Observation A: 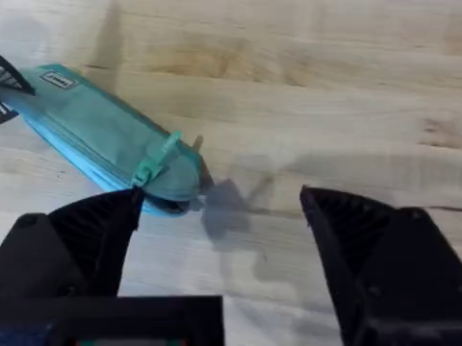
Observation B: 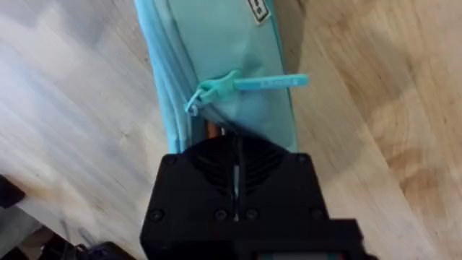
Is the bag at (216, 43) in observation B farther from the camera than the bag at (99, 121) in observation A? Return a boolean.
False
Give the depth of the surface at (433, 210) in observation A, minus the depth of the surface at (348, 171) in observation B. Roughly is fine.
8 cm
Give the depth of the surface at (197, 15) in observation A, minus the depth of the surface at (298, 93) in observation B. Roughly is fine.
15 cm
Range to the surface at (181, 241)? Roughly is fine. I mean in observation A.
About 38 cm
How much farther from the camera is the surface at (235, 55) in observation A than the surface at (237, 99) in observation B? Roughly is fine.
22 cm
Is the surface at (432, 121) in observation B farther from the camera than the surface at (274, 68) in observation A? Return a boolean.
False
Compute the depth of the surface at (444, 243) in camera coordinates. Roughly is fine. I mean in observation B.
About 31 cm
